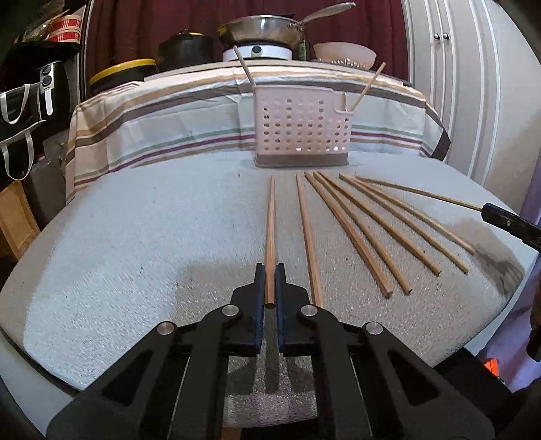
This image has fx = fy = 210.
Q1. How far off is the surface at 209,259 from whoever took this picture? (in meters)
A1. 0.170 m

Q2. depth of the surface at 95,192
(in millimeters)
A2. 311 mm

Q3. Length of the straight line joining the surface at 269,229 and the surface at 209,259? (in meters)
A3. 0.063 m

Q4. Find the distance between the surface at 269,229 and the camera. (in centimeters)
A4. 19.6 cm

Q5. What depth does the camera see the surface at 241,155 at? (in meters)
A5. 0.415 m

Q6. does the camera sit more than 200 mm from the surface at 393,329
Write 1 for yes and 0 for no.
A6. 0

